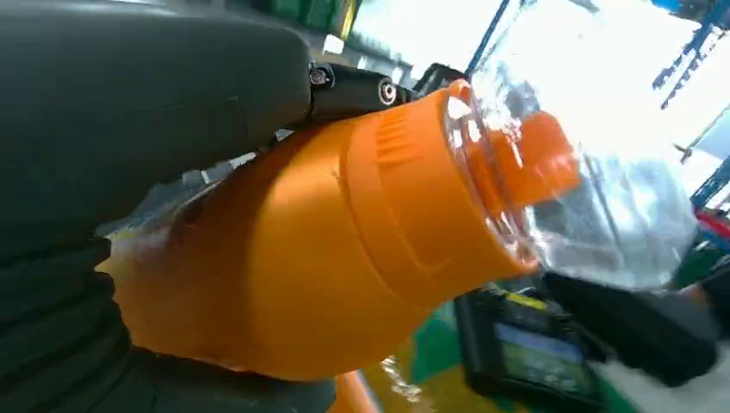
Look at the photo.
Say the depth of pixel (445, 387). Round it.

40 cm.

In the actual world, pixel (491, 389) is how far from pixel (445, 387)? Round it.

5 cm.

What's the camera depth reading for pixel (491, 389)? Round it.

41 cm.

